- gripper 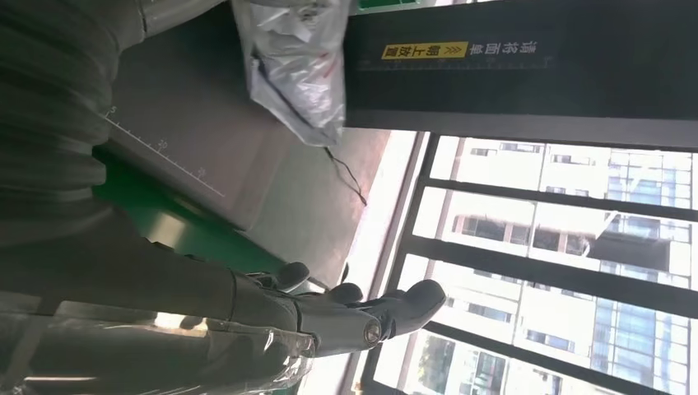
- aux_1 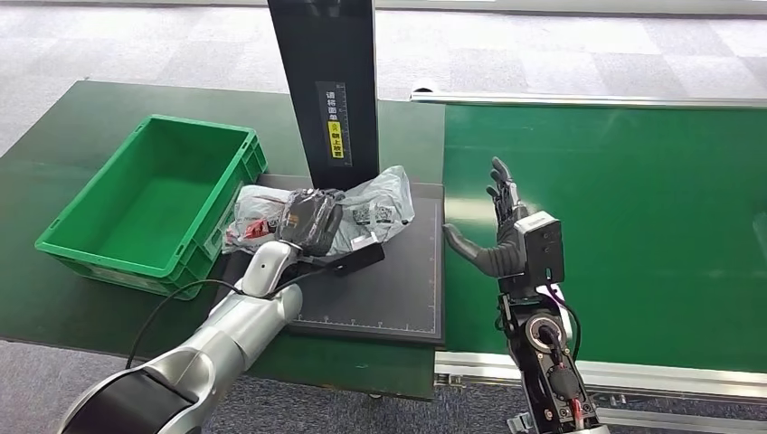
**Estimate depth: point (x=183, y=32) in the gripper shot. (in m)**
0.303 meters

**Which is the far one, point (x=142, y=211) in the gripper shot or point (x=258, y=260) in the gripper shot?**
Point (x=258, y=260) in the gripper shot

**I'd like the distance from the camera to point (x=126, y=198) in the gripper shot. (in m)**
0.331 meters

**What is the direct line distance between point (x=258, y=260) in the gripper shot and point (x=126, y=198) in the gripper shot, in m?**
0.210 meters

